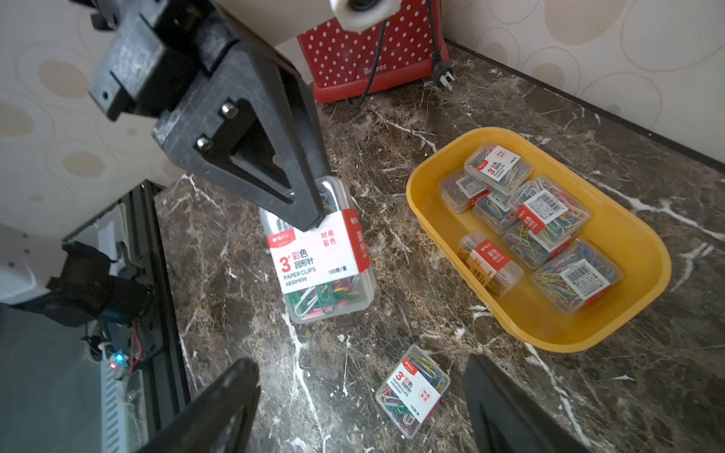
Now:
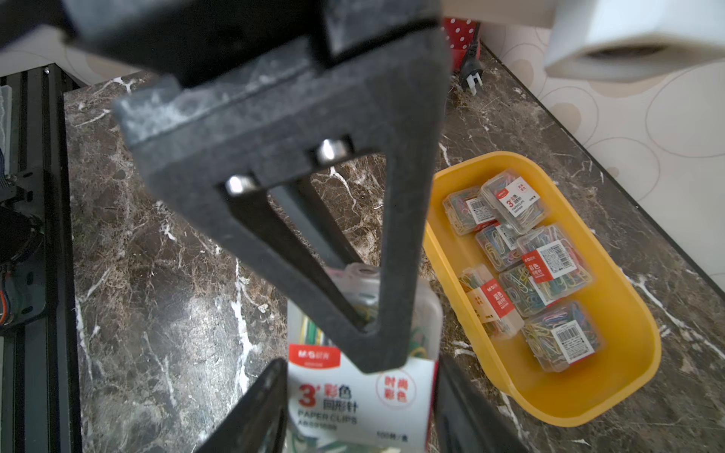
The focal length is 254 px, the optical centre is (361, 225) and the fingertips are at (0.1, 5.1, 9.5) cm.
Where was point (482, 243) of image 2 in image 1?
[479, 214]
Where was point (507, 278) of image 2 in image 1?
[509, 238]
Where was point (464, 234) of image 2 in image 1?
[462, 211]
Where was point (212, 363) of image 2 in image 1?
[274, 363]
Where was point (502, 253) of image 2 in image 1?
[500, 217]
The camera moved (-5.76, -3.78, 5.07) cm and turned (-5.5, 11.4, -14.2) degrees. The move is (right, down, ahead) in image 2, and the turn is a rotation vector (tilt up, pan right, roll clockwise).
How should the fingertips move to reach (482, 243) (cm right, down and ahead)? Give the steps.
In image 1: (479, 214)
Lens distortion: small
Corrected for the turn = (479, 214) rotated by (5.5, -11.4, 14.2) degrees = (425, 213)
Disparity in x = 425 − 482 = -57 px
Pixels from centre = 425 − 361 = 64 px
Depth = (focal length × move right − pixels from centre × move ahead) / disparity = (254 × (-5.76) − 64 × 5.07) / (-57) = (-1463.04 − 324.48) / (-57) = -1787.52 / (-57) = 31.4 cm
Right of the camera = (x − centre x) × depth / focal length = (482 − 361) × 31.4 / 254 = 15.0 cm
Down from the camera = (y − centre y) × depth / focal length = (243 − 225) × 31.4 / 254 = 2.2 cm
Offset = (right, down, depth) − fingertips = (15.0, 2.2, 31.4) − (0.1, 5.1, 9.5) = (14.9, -2.9, 21.9) cm
Would closing now pinch that exact spot? no
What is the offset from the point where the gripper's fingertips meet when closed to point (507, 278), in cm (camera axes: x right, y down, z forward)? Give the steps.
In image 1: (509, 238)
Lens distortion: small
Corrected for the turn = (509, 238) rotated by (5.5, -11.4, 14.2) degrees = (443, 240)
Disparity in x = 443 − 507 = -64 px
Pixels from centre = 443 − 361 = 82 px
Depth = (focal length × move right − pixels from centre × move ahead) / disparity = (254 × (-5.76) − 82 × 5.07) / (-64) = (-1463.04 − 415.74) / (-64) = -1878.78 / (-64) = 29.4 cm
Right of the camera ≈ 16.9 cm
Down from the camera ≈ 5.8 cm
Offset = (right, down, depth) − fingertips = (16.9, 5.8, 29.4) − (0.1, 5.1, 9.5) = (16.8, 0.7, 19.9) cm
Would closing now pinch that exact spot? no
